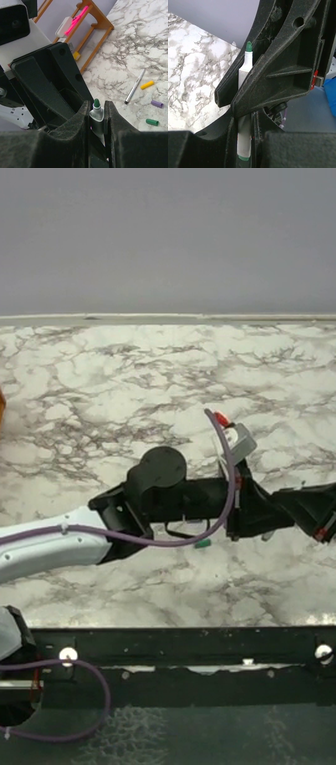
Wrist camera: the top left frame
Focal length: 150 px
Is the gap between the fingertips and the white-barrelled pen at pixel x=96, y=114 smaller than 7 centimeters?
Yes.
